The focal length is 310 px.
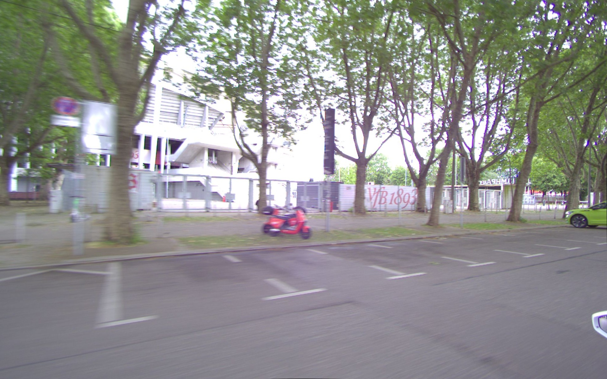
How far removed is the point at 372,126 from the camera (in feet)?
97.7

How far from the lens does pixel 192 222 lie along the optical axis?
46.7ft

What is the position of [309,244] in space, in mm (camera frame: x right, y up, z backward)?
(132, -1621, -9900)

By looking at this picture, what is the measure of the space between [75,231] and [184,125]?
7021 centimetres

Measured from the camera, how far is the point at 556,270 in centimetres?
650

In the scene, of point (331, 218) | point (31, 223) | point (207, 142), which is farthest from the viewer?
point (207, 142)

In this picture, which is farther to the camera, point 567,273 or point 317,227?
point 317,227

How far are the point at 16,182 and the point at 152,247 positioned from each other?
198 ft

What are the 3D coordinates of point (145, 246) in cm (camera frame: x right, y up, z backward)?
(-437, -142, -847)

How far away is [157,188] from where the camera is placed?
21036 millimetres

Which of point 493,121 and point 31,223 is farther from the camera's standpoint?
point 493,121

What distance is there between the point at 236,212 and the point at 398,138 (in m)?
14.3

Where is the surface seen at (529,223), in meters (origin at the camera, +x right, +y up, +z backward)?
(12.80, -1.77, -17.82)

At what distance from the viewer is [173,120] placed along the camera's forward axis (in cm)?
7492

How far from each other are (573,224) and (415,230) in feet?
35.5

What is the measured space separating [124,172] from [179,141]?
6582cm

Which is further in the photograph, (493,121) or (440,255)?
(493,121)

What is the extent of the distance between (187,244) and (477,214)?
69.7 feet

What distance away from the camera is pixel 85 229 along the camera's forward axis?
11458mm

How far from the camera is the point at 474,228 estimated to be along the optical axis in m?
15.0

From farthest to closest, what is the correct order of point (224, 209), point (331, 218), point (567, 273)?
point (224, 209), point (331, 218), point (567, 273)

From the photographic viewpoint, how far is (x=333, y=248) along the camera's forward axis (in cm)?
900

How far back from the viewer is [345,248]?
9.08m
